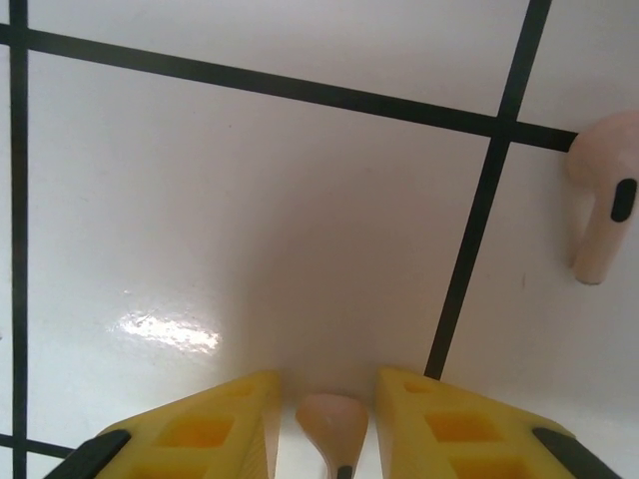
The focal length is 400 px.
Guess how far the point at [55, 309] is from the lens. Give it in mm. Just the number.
94
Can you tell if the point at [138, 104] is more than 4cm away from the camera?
yes
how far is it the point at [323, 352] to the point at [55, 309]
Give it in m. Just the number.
0.065
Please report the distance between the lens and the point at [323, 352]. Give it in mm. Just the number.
92
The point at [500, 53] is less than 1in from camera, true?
no
